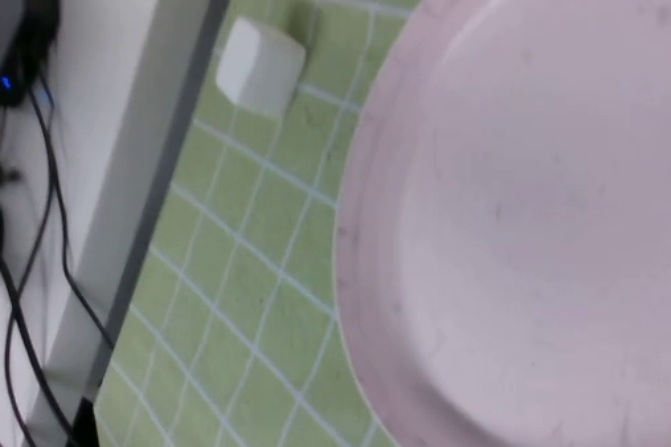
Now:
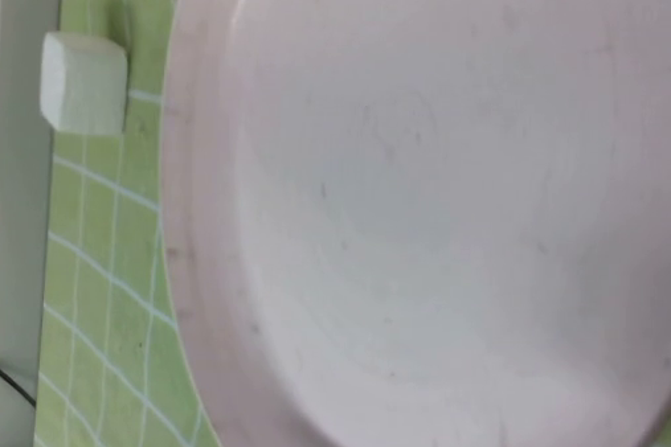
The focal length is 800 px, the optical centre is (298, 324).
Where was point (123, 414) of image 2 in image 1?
[225, 357]
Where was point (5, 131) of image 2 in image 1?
[139, 85]
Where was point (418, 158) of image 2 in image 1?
[599, 203]
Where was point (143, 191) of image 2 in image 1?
[296, 171]
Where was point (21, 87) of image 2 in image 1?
[162, 49]
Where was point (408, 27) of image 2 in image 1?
[612, 102]
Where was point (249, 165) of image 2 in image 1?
[423, 174]
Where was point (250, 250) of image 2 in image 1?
[407, 243]
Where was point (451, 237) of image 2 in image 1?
[616, 269]
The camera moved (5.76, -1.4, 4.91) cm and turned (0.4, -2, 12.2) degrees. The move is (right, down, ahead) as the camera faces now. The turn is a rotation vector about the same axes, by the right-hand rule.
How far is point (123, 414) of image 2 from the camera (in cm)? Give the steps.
Match in image 1: (225, 357)
Lens distortion: small
Corrected for the turn = (225, 357) rotated by (-0.4, 2, -12.2) degrees = (262, 374)
Parallax in x = 262 − 123 = 139 px
Pixels from centre = 262 − 298 = -36 px
Depth = (focal length × move right − pixels from centre × move ahead) / parallax = (800 × 5.76 − (-36) × 4.91) / 139 = (4608 − (-176.76)) / 139 = 4784.76 / 139 = 34.4 cm
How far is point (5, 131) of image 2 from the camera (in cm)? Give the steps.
Match in image 1: (139, 85)
Lens distortion: small
Corrected for the turn = (139, 85) rotated by (-0.4, 2, -12.2) degrees = (122, 128)
Parallax in x = 122 − 5 = 117 px
Pixels from centre = 122 − 298 = -176 px
Depth = (focal length × move right − pixels from centre × move ahead) / parallax = (800 × 5.76 − (-176) × 4.91) / 117 = (4608 − (-864.16)) / 117 = 5472.16 / 117 = 46.8 cm
